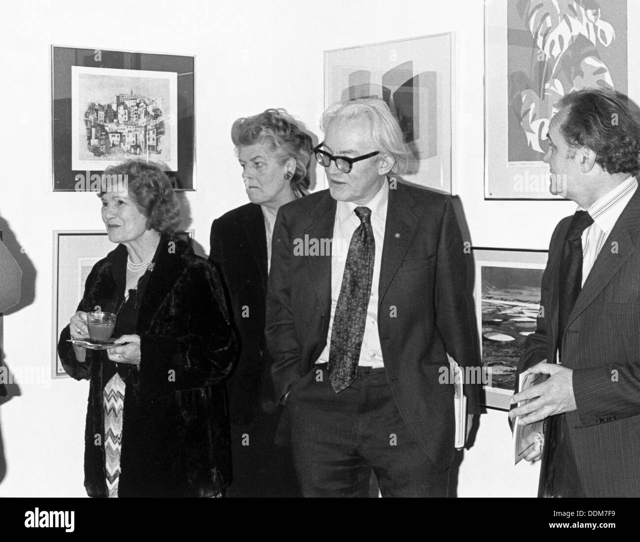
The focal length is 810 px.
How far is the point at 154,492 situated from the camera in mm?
3004

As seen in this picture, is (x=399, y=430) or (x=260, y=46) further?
(x=260, y=46)

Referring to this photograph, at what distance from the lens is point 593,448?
7.43 ft

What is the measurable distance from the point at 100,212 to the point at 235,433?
1.35 meters

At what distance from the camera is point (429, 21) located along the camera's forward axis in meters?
3.69

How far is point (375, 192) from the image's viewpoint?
2768 millimetres

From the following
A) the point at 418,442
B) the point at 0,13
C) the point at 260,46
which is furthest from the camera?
the point at 260,46

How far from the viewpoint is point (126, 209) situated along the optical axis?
3.15 metres

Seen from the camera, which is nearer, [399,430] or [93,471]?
[399,430]

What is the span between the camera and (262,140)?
3.43 meters

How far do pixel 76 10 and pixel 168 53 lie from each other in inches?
19.6

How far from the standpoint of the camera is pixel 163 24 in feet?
13.7

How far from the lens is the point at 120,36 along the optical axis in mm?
4055

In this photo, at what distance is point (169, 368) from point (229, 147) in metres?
1.77

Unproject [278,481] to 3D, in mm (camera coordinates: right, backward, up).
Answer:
(-176, -3469, -900)

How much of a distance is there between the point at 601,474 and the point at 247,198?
2740 millimetres

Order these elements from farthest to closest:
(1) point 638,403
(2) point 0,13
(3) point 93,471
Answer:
(2) point 0,13, (3) point 93,471, (1) point 638,403

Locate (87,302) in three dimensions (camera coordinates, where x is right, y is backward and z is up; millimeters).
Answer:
(-913, -3184, -125)

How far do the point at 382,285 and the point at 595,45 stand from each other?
4.31 ft

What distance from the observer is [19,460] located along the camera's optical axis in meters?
3.86

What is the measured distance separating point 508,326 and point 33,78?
2466 mm

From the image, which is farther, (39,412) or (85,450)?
(39,412)

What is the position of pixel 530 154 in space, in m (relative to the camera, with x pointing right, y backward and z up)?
(0.86, -3.31, 0.47)
